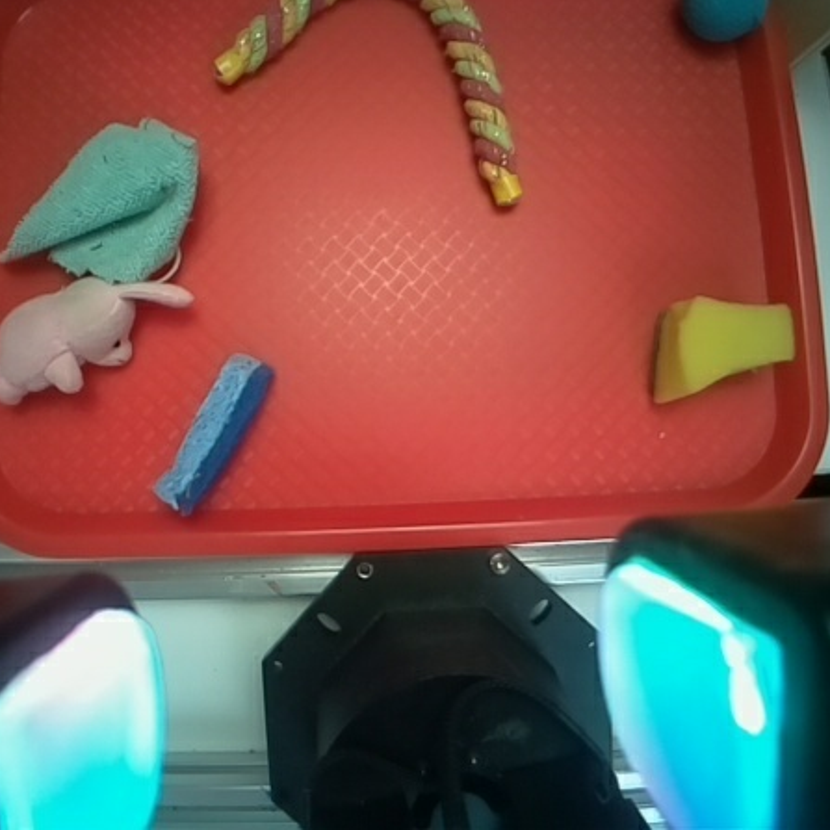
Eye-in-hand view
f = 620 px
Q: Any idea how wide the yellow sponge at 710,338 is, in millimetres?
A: About 38 millimetres
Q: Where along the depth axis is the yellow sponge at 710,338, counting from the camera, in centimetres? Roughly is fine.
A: About 28 centimetres
